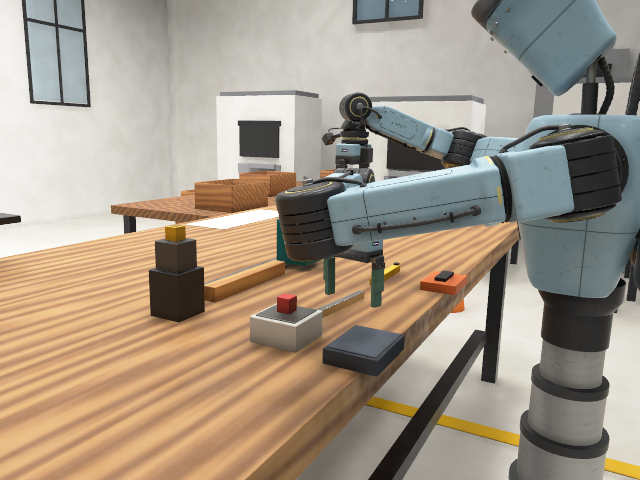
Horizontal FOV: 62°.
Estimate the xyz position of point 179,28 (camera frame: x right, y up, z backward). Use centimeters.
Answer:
(-226.7, 341.3, -857.4)

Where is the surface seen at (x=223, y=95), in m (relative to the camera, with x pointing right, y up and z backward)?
(-1.268, 1.899, -6.984)

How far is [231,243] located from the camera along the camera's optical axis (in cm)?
186.0

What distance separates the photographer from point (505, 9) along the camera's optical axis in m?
0.76

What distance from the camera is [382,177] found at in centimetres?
596.0

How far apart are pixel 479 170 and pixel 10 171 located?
7310 millimetres

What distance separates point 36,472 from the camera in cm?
59.7

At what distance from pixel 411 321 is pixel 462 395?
1.66 metres

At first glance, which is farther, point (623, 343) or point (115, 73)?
point (115, 73)

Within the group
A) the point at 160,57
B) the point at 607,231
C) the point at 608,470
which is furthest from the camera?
the point at 160,57

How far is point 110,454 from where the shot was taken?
63.3 centimetres

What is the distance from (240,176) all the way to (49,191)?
3996 millimetres

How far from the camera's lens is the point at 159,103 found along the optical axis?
870.7cm

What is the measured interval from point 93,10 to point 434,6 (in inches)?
184.27

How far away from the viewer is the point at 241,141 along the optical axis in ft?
22.56

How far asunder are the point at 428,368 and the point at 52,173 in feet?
20.34

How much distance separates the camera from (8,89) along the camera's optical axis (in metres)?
6.52

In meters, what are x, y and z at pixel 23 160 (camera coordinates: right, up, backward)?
(-3.785, 1.015, -6.783)

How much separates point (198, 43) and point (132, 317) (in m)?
8.19

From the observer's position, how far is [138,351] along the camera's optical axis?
3.053ft

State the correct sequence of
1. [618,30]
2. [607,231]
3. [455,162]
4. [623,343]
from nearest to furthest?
[607,231], [455,162], [623,343], [618,30]

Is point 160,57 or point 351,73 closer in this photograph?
point 351,73

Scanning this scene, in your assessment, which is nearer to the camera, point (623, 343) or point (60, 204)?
point (623, 343)
